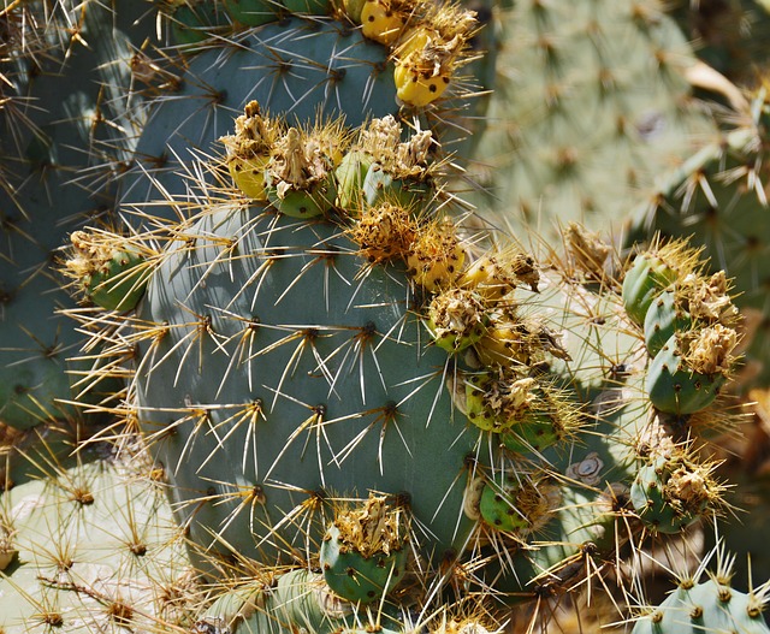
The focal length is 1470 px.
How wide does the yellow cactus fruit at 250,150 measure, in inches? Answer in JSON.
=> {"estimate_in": 1.0}
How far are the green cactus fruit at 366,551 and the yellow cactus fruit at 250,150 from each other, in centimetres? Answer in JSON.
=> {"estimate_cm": 21.1}
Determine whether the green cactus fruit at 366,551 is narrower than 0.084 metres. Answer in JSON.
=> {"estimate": true}
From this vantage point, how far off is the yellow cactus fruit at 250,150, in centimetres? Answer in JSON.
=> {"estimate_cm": 75.2}
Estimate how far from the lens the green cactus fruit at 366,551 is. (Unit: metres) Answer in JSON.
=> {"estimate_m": 0.715}
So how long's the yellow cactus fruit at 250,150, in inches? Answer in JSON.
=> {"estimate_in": 1.9}
